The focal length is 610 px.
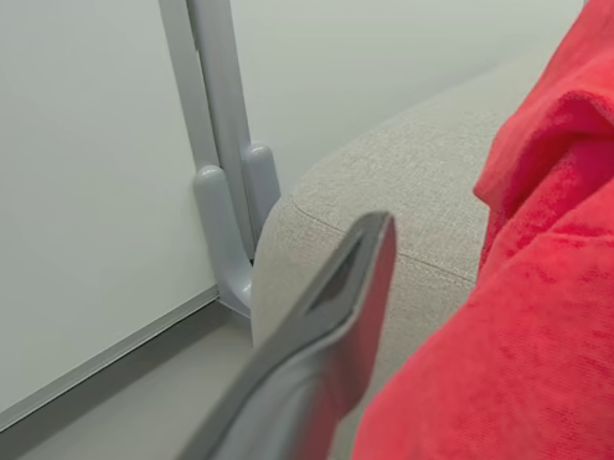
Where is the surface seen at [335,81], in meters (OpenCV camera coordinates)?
(0.040, -0.206, 0.851)

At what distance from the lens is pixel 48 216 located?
2.148 ft

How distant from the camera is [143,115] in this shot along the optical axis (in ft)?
2.233

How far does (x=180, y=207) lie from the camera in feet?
2.465

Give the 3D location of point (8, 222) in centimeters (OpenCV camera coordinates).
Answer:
(-25.5, -0.9, 63.3)

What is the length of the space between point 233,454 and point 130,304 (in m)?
0.711

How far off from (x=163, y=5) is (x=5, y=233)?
256 millimetres

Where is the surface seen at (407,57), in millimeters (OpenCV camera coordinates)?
(153, -272, 938)

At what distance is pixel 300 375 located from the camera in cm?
7.7

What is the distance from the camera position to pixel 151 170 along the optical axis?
71.2 cm

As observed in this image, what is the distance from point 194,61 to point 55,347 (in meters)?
0.324

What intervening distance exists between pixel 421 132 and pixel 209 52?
295 mm

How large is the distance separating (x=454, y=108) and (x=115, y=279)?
40.7 cm

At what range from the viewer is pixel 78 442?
74.5 centimetres

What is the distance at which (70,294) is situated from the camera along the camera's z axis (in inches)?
27.58

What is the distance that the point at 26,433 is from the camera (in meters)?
0.763

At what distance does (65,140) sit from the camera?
2.094 ft

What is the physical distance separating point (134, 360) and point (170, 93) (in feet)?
1.112
